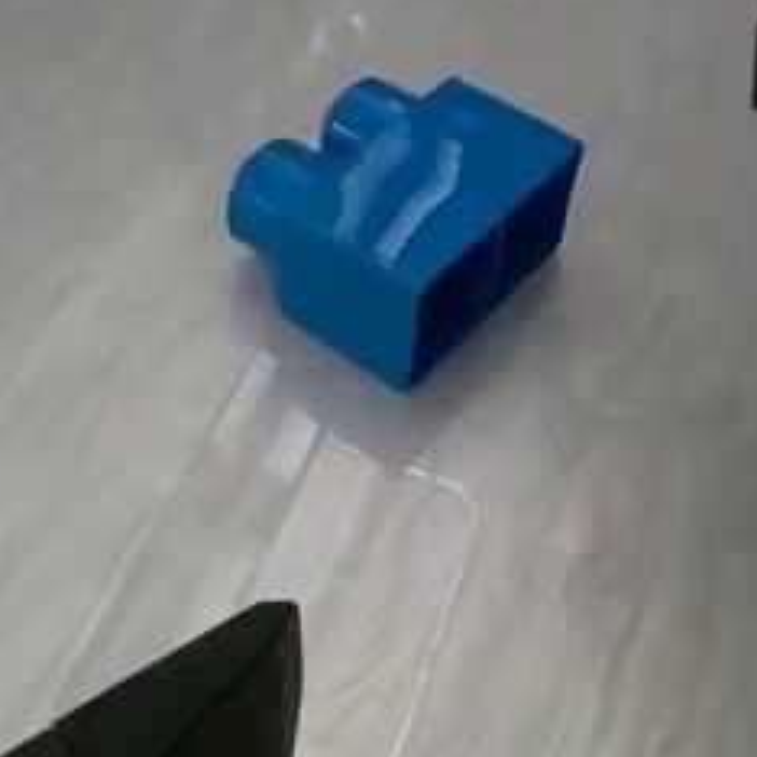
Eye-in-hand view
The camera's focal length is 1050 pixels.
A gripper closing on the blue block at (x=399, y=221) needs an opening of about 2.7 inches.
